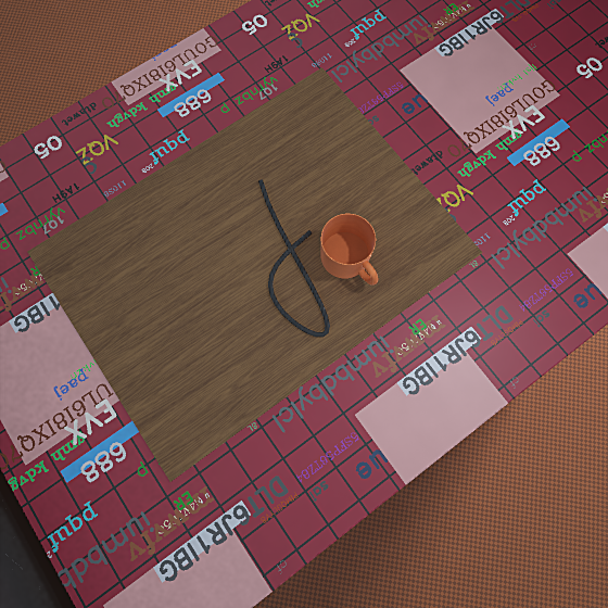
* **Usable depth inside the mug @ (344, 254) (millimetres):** 58
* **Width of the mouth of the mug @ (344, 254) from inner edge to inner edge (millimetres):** 71
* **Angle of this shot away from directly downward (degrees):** 14
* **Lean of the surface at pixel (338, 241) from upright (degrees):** 89
